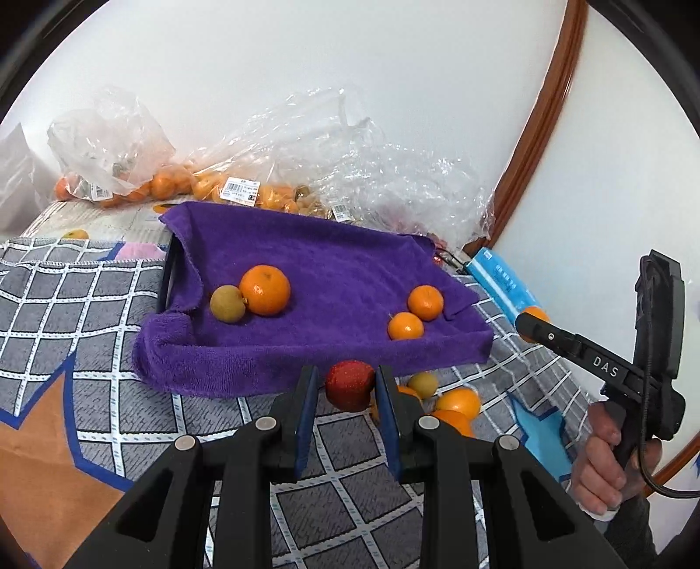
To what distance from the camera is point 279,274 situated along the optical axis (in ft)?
0.69

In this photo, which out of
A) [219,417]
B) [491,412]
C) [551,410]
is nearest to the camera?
[219,417]

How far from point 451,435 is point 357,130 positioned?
49.4 centimetres

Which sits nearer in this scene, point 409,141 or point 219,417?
point 219,417

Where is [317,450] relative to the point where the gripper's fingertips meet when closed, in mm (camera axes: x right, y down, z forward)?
(-17, 53, 14)

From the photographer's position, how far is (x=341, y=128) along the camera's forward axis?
1.270 ft

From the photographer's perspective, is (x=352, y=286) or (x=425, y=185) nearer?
(x=352, y=286)

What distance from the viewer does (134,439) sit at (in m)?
0.10

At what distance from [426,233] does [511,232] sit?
0.37m

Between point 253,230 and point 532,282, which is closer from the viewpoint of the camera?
point 253,230

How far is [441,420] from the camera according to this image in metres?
0.08

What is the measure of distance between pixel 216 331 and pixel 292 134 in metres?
0.33

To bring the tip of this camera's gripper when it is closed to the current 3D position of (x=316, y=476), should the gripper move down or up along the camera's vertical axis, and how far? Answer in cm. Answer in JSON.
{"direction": "down", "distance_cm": 6.4}

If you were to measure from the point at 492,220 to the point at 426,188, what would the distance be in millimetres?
255

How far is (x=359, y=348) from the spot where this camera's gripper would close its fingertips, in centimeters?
4.9

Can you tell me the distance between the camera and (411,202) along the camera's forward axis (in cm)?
40.0

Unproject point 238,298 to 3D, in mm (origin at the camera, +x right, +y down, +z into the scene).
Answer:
(-78, -4, 185)

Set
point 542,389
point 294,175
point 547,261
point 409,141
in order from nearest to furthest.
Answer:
point 542,389 → point 294,175 → point 409,141 → point 547,261

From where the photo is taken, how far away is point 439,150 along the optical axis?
1.652 ft

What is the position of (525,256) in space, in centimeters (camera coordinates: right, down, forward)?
(48.3, -12.8, 59.8)

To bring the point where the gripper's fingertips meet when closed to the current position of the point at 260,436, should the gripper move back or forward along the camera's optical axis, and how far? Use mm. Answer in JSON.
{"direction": "back", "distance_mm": 60}

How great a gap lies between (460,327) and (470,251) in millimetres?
511

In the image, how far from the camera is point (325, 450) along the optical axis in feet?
0.48

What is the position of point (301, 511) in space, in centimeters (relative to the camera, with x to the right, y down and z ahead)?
(-2.3, 10.9, 10.9)

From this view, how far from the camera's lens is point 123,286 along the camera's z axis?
168 millimetres

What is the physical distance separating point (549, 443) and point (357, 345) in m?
0.26

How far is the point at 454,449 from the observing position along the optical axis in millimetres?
63
